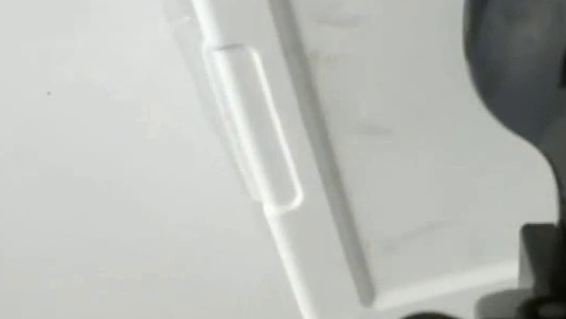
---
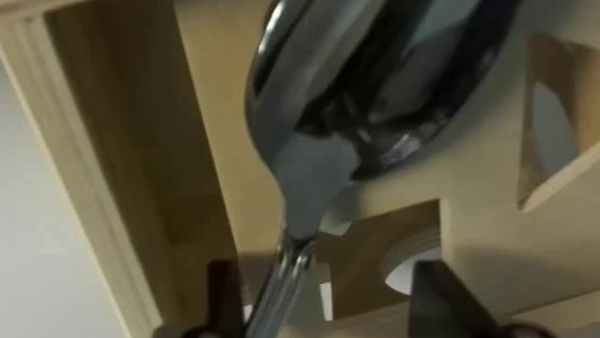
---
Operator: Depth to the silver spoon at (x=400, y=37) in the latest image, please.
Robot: 13.8 centimetres.
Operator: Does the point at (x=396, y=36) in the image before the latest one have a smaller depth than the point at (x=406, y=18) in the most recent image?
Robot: No.
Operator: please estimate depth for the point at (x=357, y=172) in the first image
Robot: 28.0 centimetres.
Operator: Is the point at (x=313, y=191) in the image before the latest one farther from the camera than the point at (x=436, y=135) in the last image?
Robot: Yes.
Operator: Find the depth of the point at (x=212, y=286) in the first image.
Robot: 44.9 centimetres.
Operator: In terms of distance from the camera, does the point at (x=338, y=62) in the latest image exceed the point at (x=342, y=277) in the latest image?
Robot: No.
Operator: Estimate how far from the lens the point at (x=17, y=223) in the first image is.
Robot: 44.1 centimetres.
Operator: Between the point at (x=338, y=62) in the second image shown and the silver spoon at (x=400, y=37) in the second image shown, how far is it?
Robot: 1.2 centimetres.
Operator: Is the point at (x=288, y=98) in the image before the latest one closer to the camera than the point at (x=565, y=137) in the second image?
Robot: No.
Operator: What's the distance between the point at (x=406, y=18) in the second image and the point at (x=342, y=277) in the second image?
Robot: 8.4 centimetres.
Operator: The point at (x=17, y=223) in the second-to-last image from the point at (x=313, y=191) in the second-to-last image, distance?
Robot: 21.9 centimetres.
